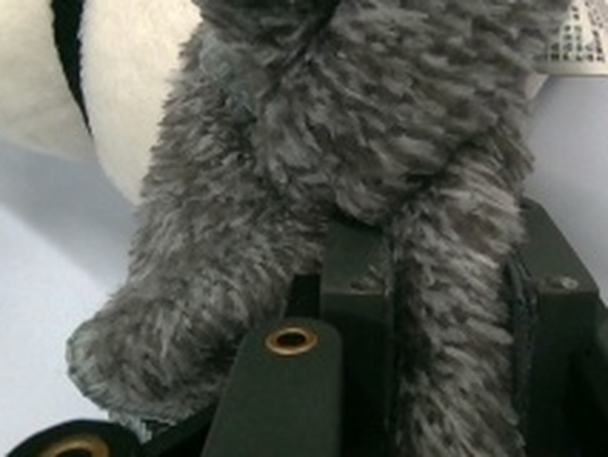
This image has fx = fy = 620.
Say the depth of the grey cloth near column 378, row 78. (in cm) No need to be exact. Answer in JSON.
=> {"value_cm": 8}
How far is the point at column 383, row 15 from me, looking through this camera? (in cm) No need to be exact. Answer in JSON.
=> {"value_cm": 8}
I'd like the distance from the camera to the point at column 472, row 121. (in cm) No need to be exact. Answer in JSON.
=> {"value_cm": 8}
